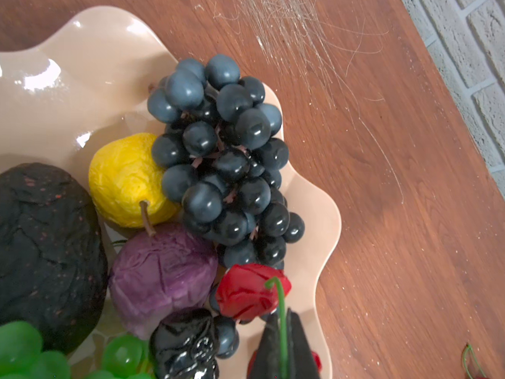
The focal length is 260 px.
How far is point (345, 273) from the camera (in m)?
0.26
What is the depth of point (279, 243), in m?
0.15
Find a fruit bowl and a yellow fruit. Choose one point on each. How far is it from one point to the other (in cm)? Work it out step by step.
Fruit bowl: pixel (39, 104), depth ~ 14.3 cm
Yellow fruit: pixel (126, 174), depth ~ 13.3 cm
Difference in the image plane ~ 6.6 cm
Depth difference = 14.3 - 13.3 = 1.0 cm
Total distance = sqrt(difference in the image plane**2 + depth difference**2) = sqrt(6.6**2 + 1.0**2) = 6.7 cm
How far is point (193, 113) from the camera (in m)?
0.14
